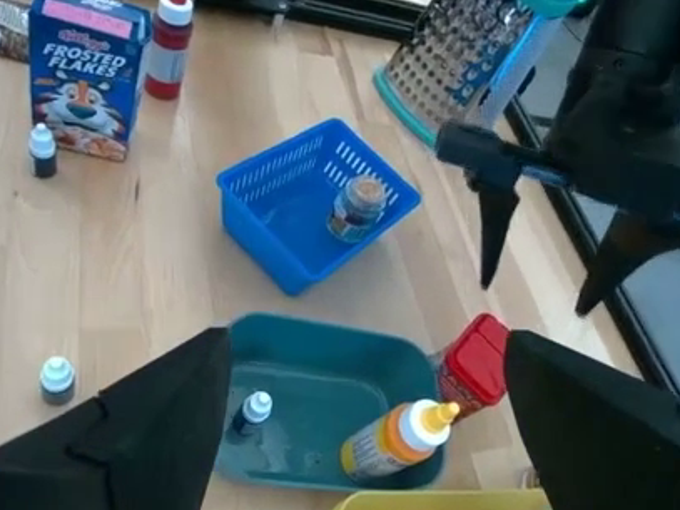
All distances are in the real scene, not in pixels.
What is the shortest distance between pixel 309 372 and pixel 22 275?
215 millimetres

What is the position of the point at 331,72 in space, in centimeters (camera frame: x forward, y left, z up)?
(64.4, 1.0, 21.4)

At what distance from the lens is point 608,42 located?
0.971 ft

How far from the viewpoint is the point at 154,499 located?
0.228 feet

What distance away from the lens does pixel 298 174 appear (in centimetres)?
51.0

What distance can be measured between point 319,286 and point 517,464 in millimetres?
216

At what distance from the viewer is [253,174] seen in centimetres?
44.7

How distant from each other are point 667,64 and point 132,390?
12.30 inches

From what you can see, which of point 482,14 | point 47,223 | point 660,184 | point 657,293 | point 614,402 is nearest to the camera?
point 614,402

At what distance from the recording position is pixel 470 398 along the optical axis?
0.373 m

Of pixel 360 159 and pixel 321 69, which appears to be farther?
pixel 321 69

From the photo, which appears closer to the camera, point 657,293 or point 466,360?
point 466,360

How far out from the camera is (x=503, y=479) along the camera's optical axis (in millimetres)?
430

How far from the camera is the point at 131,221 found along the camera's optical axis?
428 mm

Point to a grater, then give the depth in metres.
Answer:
(502, 39), 0.548 metres

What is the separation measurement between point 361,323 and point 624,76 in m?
0.262

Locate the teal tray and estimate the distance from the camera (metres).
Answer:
[311, 380], 0.409 metres

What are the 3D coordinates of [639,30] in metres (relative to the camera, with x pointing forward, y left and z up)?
(0.286, -0.154, 0.116)

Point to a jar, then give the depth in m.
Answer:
(360, 209), 0.463 m

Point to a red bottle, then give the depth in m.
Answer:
(174, 12), 0.448 m

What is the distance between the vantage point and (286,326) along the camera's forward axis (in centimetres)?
37.0
